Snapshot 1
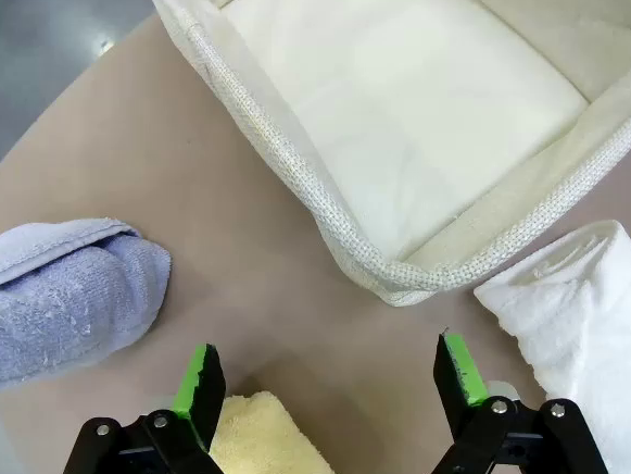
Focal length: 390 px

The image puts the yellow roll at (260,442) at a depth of 19.2 centimeters.
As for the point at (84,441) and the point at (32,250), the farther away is the point at (32,250).
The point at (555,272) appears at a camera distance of 17.2 centimeters.
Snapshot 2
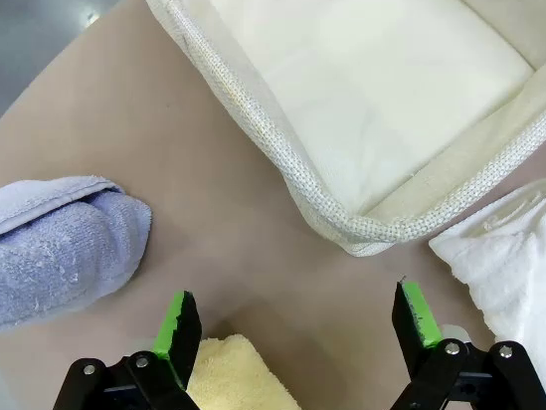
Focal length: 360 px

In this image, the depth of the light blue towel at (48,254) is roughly 15.2 centimeters.
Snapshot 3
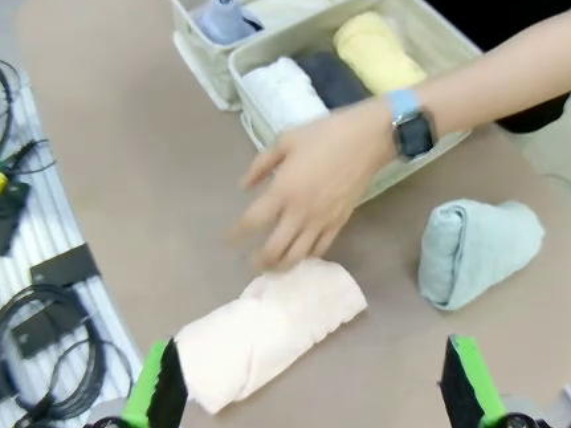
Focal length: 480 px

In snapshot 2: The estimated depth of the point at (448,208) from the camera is 10.0 centimeters.
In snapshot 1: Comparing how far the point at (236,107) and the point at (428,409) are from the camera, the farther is the point at (428,409).
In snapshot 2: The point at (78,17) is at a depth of 143.3 centimeters.
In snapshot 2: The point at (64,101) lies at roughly 29.7 centimeters from the camera.
